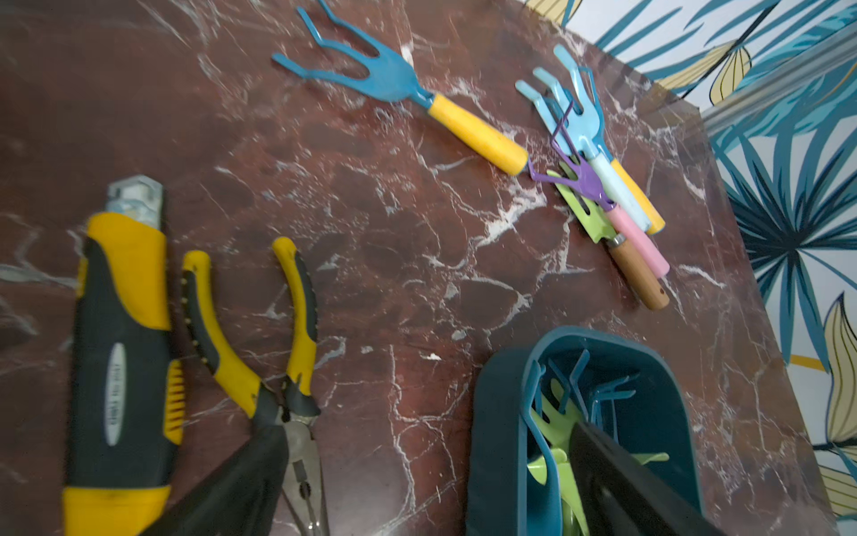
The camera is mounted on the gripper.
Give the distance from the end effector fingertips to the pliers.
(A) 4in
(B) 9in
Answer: (A) 4in
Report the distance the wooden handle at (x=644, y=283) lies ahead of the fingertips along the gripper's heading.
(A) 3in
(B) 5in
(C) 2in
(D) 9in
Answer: (D) 9in
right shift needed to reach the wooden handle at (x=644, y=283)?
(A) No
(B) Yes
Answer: (B) Yes
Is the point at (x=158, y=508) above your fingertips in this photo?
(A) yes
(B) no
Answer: (B) no
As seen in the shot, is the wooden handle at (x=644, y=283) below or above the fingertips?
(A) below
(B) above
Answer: (B) above
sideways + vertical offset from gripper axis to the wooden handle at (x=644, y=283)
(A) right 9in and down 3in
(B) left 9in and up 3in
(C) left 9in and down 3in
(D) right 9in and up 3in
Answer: (A) right 9in and down 3in
